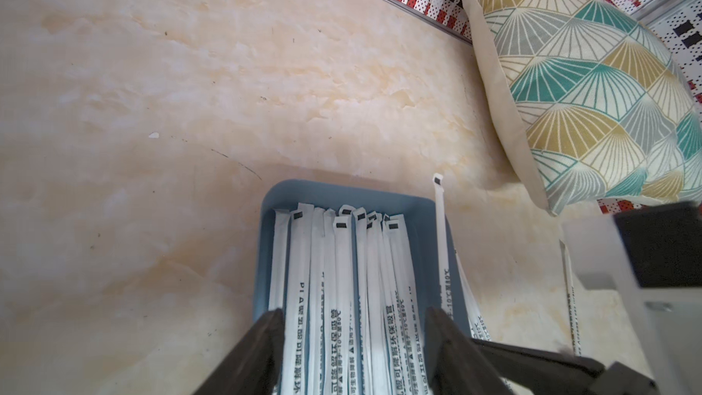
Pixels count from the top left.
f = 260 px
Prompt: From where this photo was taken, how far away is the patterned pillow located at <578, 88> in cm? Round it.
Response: Approximately 33 cm

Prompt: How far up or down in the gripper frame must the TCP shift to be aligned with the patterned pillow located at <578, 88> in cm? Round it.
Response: Up: 3 cm

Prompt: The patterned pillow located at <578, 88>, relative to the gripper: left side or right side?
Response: Right

